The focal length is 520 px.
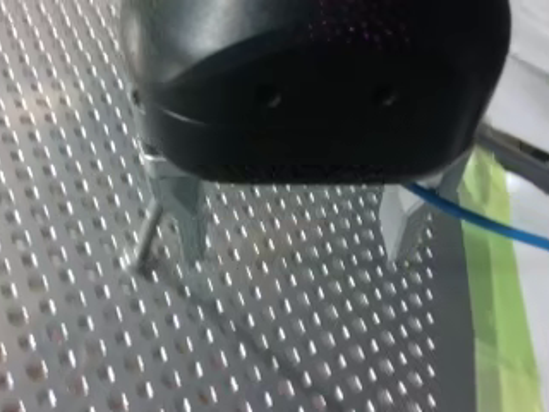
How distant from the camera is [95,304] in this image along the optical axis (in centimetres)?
26.9

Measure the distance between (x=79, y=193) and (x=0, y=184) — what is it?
0.138 ft

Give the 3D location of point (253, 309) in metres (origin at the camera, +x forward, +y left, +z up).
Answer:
(0.305, 0.013, -0.061)

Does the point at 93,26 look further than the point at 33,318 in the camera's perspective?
Yes

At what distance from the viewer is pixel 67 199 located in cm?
30.1

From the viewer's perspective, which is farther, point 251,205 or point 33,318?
point 251,205

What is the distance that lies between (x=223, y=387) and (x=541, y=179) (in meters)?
0.434

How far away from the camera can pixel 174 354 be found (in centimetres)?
26.9

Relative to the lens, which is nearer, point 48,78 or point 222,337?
point 222,337

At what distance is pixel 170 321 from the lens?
28.1 centimetres

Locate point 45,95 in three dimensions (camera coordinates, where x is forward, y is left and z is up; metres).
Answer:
(0.345, 0.152, 0.073)

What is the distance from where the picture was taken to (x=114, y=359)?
255mm

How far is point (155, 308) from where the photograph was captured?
281 millimetres

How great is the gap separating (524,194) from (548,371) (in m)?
0.183

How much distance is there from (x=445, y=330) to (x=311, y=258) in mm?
104

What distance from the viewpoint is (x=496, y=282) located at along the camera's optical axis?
16.08 inches

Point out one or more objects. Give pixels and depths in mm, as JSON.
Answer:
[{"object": "thin post", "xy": [146, 248], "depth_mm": 285}]

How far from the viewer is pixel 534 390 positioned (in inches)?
13.92
